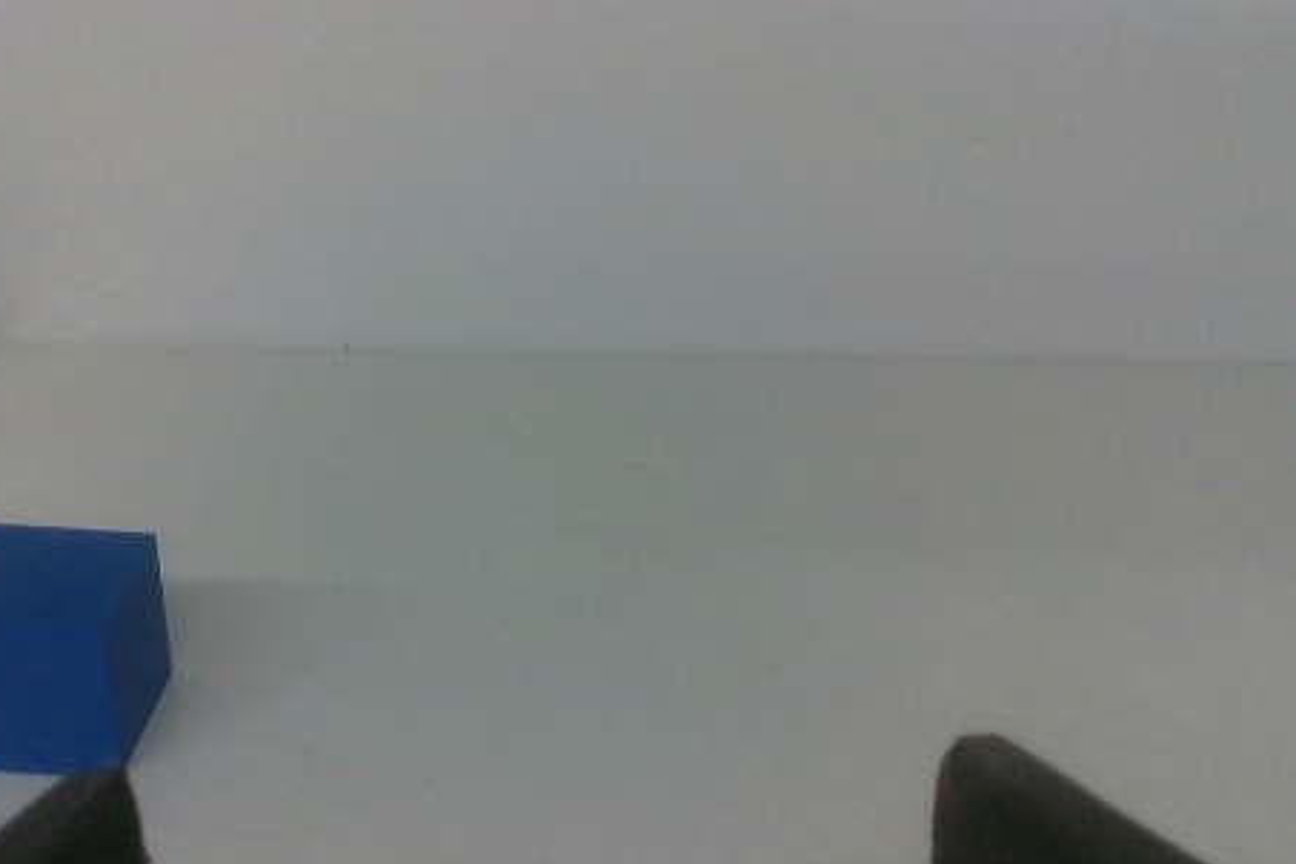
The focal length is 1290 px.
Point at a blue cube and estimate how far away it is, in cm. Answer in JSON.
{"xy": [41, 613], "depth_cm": 34.4}
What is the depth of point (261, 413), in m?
0.576
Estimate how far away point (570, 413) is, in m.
0.580
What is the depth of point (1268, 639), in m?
0.432
